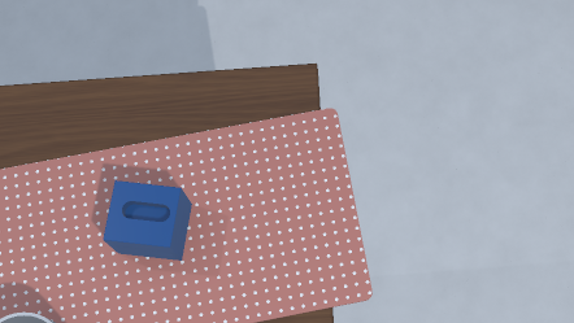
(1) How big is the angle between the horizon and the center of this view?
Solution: 73 degrees.
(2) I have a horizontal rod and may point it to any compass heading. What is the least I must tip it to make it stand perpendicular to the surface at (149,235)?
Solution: 90 degrees.
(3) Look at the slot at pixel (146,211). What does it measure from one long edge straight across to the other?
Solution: 17 mm.
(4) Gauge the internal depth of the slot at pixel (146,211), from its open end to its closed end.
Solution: 14 mm.
